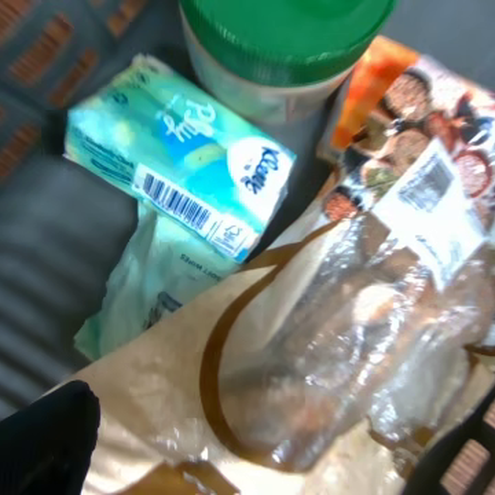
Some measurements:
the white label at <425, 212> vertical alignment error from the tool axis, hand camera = up 10 mm
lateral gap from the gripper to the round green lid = left 5 mm
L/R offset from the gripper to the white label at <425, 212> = right 46 mm
